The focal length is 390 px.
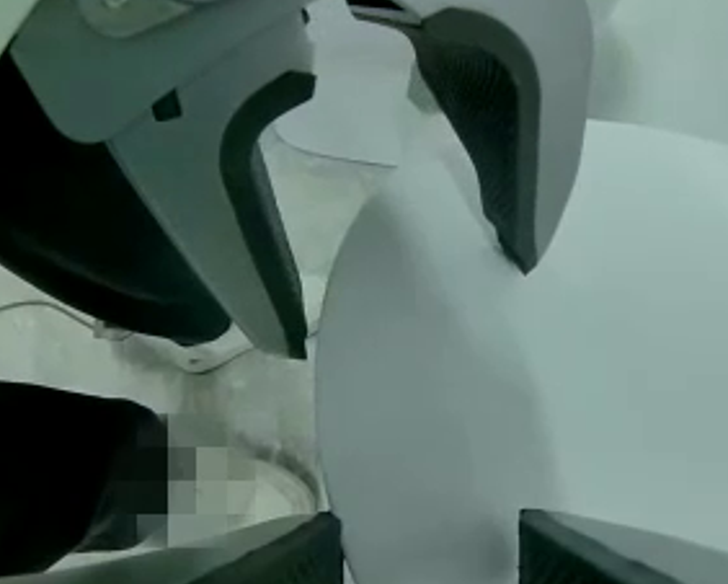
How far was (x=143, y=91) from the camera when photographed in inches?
3.80

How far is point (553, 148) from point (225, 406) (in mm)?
636

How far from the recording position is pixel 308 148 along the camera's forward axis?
34.95 inches

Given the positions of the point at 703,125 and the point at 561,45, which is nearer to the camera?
the point at 561,45

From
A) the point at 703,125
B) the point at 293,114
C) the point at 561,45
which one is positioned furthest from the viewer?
the point at 293,114

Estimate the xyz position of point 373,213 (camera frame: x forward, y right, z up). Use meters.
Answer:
(0.174, 0.004, 0.035)

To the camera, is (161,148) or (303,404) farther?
(303,404)

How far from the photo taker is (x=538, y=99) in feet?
0.371

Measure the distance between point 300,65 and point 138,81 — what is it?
0.044m

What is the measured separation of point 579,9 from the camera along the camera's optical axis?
10.0 centimetres

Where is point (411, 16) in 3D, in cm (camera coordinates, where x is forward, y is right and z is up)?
(10.2, 1.1, 8.0)

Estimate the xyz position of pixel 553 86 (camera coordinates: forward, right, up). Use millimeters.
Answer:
(111, 59, 69)

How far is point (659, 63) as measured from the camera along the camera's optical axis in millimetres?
593

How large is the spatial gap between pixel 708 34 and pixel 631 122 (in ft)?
0.810

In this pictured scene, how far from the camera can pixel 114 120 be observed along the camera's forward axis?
0.326 ft

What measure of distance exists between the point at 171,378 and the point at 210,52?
2.205 feet

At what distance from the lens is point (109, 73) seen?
0.092 meters

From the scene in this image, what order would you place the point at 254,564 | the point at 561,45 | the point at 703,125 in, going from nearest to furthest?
the point at 254,564
the point at 561,45
the point at 703,125

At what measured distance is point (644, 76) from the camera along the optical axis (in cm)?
63.8

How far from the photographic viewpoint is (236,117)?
10.9 centimetres

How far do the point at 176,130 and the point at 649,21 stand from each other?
0.944 meters
